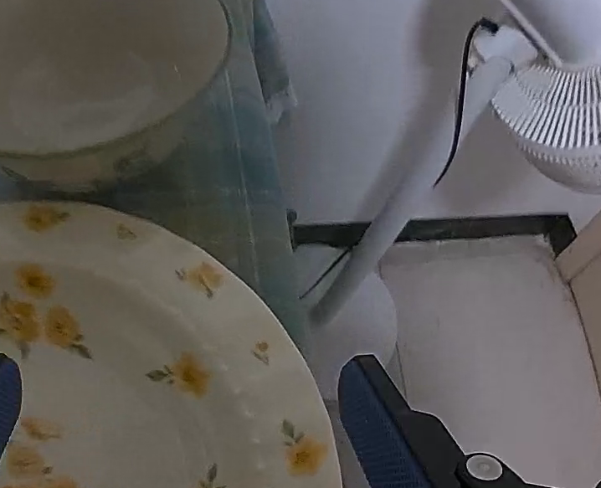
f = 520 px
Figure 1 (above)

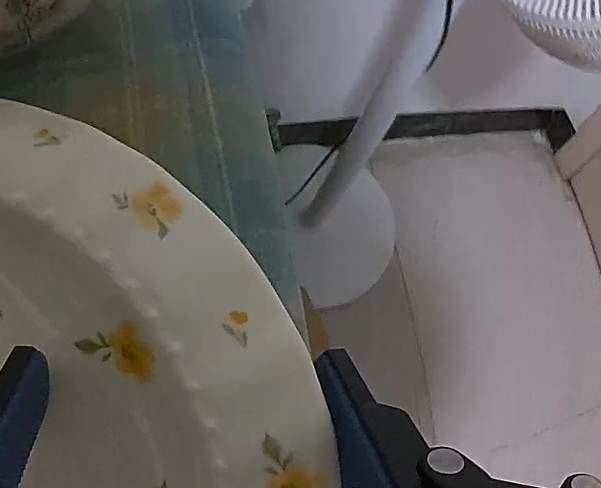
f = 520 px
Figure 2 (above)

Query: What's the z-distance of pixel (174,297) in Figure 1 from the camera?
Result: 16.5 centimetres
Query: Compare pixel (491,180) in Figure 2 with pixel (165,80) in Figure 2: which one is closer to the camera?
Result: pixel (165,80) in Figure 2
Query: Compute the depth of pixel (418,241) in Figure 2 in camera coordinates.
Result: 97.9 centimetres
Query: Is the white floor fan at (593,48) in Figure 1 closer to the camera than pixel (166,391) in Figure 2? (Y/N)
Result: N
